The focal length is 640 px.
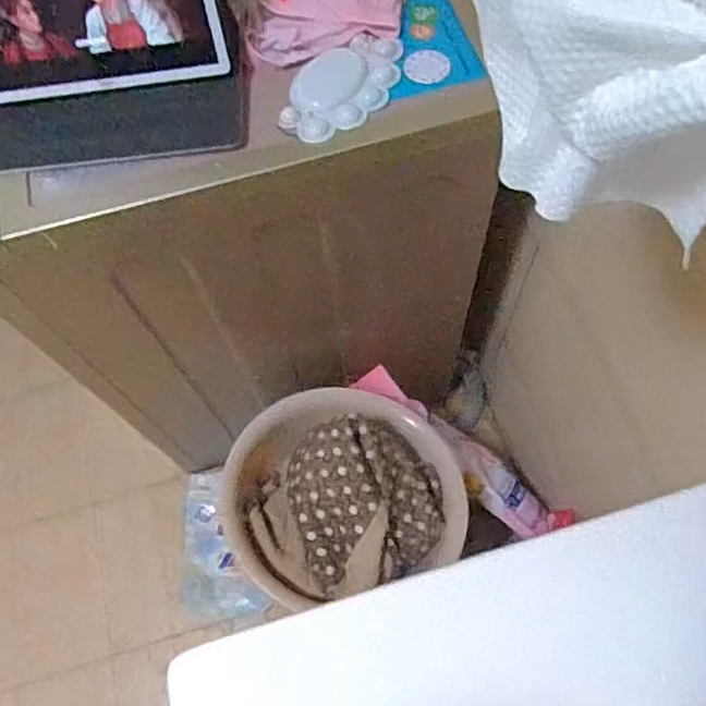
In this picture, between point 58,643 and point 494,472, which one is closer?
point 494,472

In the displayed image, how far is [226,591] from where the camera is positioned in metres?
1.253

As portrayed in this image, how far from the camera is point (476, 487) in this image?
3.587ft

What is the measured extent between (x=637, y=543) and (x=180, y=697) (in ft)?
1.131

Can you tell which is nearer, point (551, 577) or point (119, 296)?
point (551, 577)

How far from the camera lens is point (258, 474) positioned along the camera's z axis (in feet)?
3.165

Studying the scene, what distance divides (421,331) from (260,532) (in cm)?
39.3

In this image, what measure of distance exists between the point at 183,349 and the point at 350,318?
0.797 feet

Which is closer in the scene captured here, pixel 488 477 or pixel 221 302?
pixel 221 302

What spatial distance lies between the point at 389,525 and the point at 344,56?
60.5 cm

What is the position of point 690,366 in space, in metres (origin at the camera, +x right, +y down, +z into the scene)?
(0.335, 0.014, 0.631)

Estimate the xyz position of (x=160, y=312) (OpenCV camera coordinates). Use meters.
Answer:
(-0.237, -0.050, 0.785)

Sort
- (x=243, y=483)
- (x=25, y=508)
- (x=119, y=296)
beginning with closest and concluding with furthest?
(x=119, y=296) → (x=243, y=483) → (x=25, y=508)

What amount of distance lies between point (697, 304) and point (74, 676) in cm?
122.5

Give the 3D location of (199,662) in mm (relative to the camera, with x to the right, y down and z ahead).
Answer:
(-108, 218, 447)

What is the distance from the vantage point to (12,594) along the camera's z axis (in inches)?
52.10

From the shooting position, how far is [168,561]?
4.145 ft

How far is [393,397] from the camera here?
1050 millimetres

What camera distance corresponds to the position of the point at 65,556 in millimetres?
1343

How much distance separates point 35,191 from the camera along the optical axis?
608 mm

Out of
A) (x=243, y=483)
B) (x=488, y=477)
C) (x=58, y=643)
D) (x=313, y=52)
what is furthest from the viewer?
(x=58, y=643)

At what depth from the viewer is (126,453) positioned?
1.400 metres

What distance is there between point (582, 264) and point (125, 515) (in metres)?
1.051
